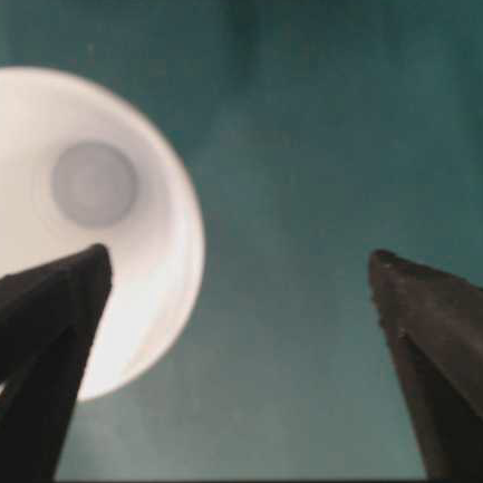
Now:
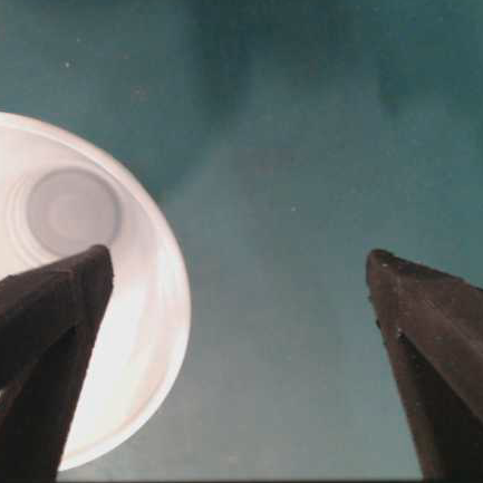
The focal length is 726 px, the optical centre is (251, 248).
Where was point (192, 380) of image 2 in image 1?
[202, 347]
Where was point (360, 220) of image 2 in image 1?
[364, 195]
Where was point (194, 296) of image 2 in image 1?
[206, 265]
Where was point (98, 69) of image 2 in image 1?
[121, 49]
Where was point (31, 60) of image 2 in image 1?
[59, 39]
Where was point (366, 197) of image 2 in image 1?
[369, 174]
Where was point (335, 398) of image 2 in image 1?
[337, 367]
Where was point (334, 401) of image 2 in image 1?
[336, 369]
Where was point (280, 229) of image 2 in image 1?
[288, 202]
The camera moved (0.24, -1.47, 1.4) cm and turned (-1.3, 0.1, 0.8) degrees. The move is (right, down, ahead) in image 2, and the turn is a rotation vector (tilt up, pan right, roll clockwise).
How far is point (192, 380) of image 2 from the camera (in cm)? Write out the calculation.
Match in image 1: (202, 347)
Lens distortion: small
Corrected for the turn = (202, 347) rotated by (1.3, -0.1, -0.8) degrees = (202, 331)
Shift in y = 331 - 380 = -49 px
Pixels from centre = 331 - 248 = 83 px
Depth = (focal length * move down - pixels from centre * move ahead) / shift = (726 * (-1.47) - 83 * 1.4) / (-49) = (-1067.22 - 116.2) / (-49) = -1183.42 / (-49) = 24.2 cm
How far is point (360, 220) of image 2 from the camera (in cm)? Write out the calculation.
Match in image 1: (364, 195)
Lens distortion: small
Corrected for the turn = (364, 195) rotated by (1.3, -0.1, -0.8) degrees = (362, 177)
Shift in y = 177 - 220 = -43 px
Pixels from centre = 177 - 248 = -71 px
Depth = (focal length * move down - pixels from centre * move ahead) / shift = (726 * (-1.47) - (-71) * 1.4) / (-43) = (-1067.22 - (-99.4)) / (-43) = -967.82 / (-43) = 22.5 cm
